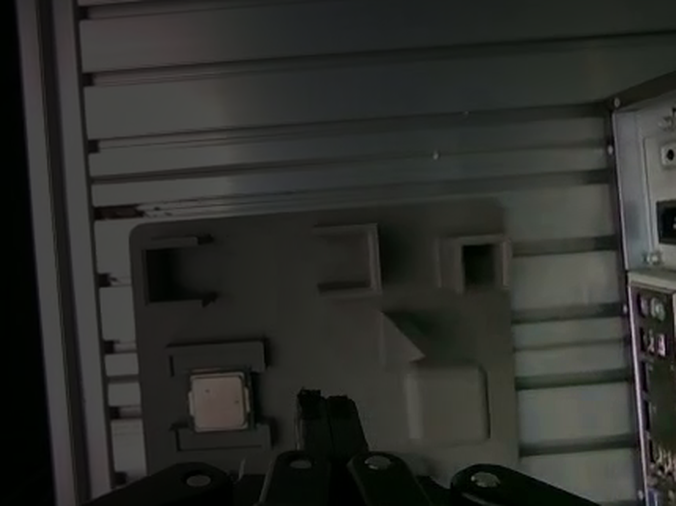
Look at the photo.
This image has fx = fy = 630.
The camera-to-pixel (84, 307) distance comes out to 36.3 cm.
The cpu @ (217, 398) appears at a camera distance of 35.1 cm.
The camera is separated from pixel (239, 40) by 35.9 cm.
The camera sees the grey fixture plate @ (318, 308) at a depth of 36.3 cm.
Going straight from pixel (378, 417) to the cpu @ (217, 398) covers 9.4 cm.
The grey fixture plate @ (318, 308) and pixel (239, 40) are 16.4 cm apart.
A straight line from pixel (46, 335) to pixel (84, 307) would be 2.8 cm long.
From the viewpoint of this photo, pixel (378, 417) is 36.9 cm away.
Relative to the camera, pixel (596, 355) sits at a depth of 38.0 cm.
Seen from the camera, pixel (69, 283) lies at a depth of 36.6 cm.
